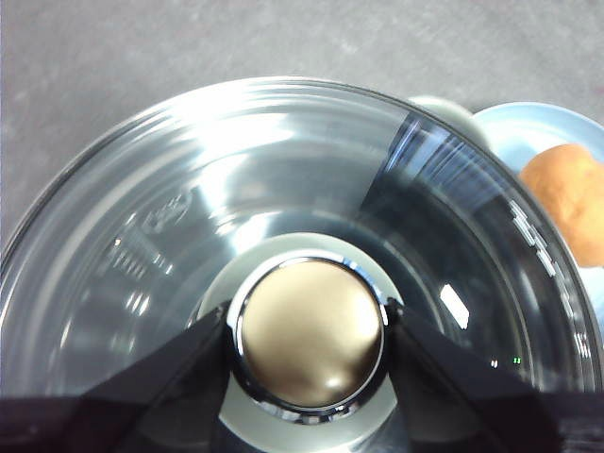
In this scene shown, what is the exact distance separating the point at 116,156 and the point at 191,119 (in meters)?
0.04

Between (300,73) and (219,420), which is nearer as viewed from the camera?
(219,420)

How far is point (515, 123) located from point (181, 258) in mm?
304

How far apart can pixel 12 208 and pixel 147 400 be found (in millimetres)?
318

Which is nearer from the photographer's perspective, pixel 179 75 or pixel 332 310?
pixel 332 310

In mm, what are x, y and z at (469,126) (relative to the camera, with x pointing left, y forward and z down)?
(-93, 249, -58)

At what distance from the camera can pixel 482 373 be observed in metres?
0.09

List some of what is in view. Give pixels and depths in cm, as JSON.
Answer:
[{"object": "potato", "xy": [570, 197], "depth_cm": 30.2}, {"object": "plate", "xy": [528, 127], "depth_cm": 37.2}]

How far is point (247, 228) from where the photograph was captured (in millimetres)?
234

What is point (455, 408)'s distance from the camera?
0.09m

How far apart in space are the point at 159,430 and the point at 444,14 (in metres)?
0.45

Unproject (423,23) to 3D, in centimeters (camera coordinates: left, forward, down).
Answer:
(-11.0, 41.5, -19.6)

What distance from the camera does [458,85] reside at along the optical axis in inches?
15.52

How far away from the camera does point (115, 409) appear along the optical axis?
0.07 m

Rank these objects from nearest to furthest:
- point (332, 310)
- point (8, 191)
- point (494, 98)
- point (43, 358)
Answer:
point (332, 310) < point (43, 358) < point (8, 191) < point (494, 98)

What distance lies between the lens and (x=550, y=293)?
0.628 feet

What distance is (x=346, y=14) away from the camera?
0.41 meters

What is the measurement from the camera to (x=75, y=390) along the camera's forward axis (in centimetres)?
18.7
